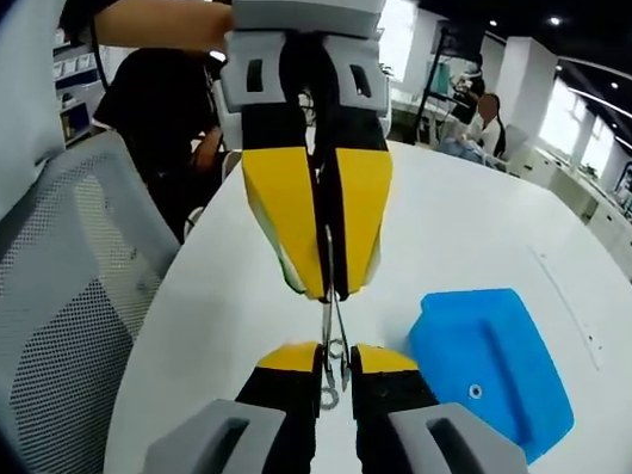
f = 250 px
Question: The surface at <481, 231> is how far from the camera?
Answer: About 38.1 centimetres from the camera.

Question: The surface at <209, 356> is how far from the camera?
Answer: About 17.9 centimetres from the camera.

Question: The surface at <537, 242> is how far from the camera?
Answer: About 37.9 centimetres from the camera.

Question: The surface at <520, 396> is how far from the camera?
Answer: About 14.6 centimetres from the camera.

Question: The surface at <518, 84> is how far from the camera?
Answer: About 234.1 centimetres from the camera.

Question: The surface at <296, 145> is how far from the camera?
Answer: About 7.7 centimetres from the camera.

